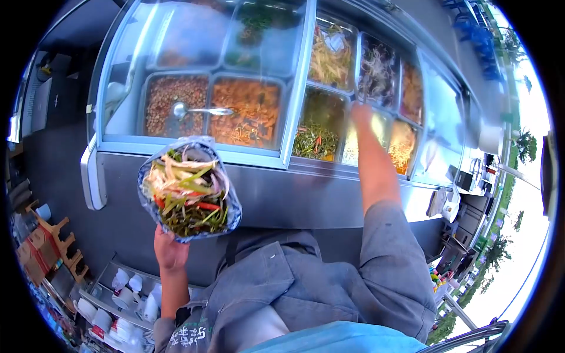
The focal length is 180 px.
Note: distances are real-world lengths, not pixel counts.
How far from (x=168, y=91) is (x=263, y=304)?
0.738m

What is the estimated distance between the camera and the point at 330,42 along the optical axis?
2.135 feet

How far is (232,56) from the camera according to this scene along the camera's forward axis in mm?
555

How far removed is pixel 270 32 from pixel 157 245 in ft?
2.712

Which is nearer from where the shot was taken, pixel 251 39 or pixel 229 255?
pixel 229 255

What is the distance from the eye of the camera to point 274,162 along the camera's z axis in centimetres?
50.8

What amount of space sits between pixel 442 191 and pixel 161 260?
1.312 meters

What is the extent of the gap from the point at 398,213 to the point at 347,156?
580mm

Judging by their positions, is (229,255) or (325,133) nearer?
(229,255)

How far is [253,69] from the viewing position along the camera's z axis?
1.919 ft

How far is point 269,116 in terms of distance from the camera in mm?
666

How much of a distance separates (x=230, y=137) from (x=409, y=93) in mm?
1004

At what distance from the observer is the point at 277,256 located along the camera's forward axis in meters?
0.344

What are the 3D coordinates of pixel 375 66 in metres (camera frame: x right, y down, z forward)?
(0.473, -0.544, 0.681)

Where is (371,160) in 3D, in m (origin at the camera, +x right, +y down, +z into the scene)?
(0.220, -0.040, 0.397)

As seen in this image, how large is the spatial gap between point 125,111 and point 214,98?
1.269 ft

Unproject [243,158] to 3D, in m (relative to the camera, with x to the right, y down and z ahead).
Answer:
(-0.097, -0.047, 0.471)

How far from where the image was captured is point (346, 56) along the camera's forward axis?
679 millimetres

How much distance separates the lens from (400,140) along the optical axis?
2.708 feet

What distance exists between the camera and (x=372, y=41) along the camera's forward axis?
0.646m

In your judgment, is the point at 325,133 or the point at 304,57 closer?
the point at 304,57
